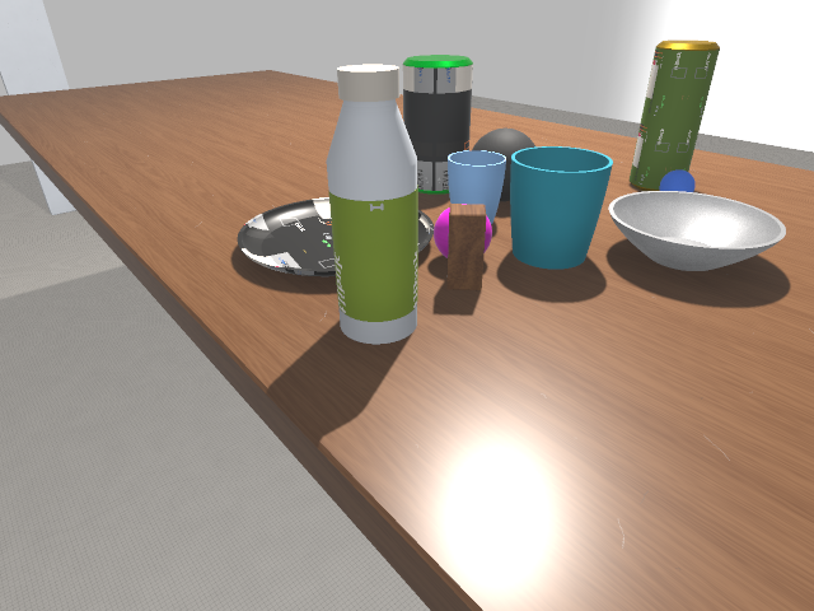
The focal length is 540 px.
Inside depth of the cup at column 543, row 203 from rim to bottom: 6.8 cm
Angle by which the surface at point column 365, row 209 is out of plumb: 0 deg
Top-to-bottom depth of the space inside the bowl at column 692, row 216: 2.8 cm
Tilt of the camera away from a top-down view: 60 deg
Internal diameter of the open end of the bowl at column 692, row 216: 11.0 cm
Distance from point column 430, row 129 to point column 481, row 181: 10.3 cm
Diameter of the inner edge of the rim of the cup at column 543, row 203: 6.4 cm
